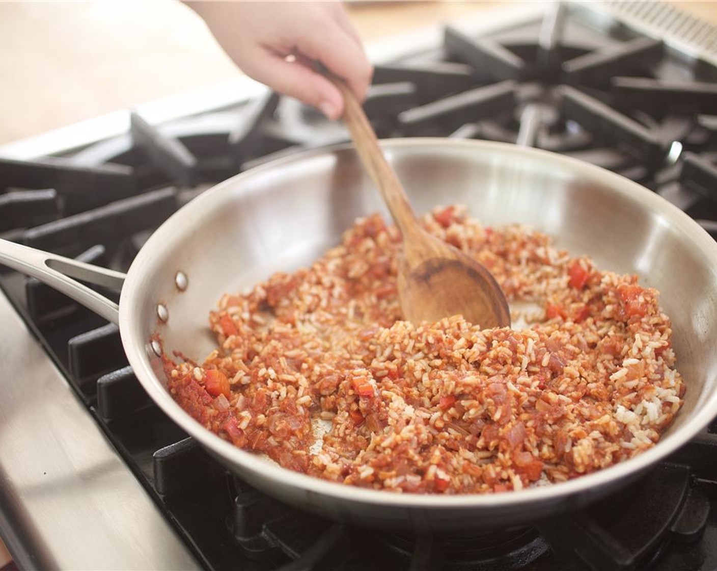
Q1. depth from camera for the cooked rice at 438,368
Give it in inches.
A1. 21.4 in.

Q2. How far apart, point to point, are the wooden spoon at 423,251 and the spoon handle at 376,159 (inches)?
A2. 2.4 in.

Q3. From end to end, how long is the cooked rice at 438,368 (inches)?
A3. 9.6 in.

